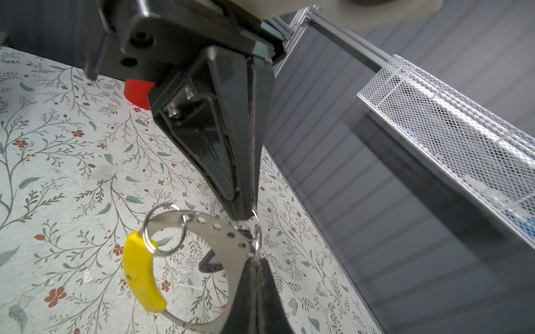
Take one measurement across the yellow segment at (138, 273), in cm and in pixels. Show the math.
Real span ~ 1.8 cm
Edges: (126, 277), (152, 270)
Span in pixels = sqrt((152 - 126)**2 + (277 - 270)**2) = 27 px
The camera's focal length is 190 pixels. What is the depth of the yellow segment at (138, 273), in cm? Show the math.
Depth = focal length * real span / span in pixels = 190 * 1.8 / 27 = 12.7 cm
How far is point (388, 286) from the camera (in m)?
0.510
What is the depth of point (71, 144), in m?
0.352
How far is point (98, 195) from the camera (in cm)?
32.2
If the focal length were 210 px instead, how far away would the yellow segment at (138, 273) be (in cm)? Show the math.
Depth = focal length * real span / span in pixels = 210 * 1.8 / 27 = 14.0 cm
